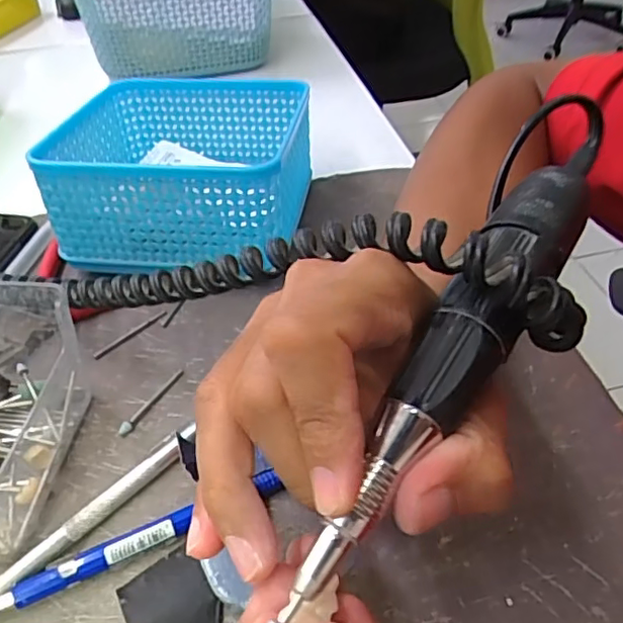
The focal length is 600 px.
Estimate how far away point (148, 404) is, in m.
0.274
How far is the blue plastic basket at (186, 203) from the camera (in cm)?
35.4
